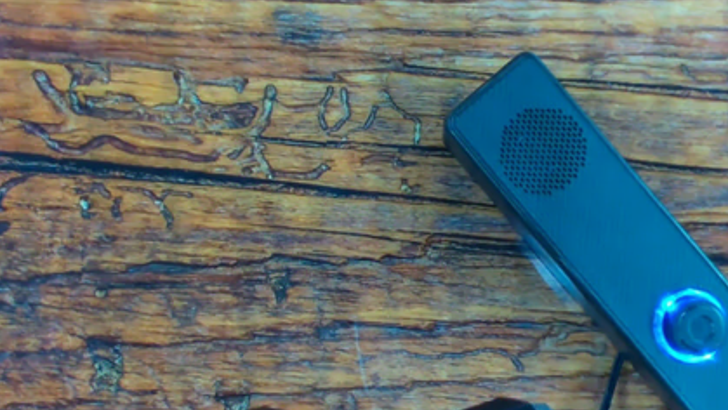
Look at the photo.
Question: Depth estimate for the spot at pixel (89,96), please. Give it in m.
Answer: It's 0.446 m away.

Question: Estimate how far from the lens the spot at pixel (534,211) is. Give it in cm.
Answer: Somewhere near 38.5 cm.

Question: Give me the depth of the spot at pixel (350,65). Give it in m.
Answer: Estimated at 0.443 m.

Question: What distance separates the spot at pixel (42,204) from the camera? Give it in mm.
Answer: Roughly 447 mm.

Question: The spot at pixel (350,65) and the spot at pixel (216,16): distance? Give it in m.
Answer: Just about 0.079 m.

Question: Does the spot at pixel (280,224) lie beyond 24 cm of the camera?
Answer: Yep

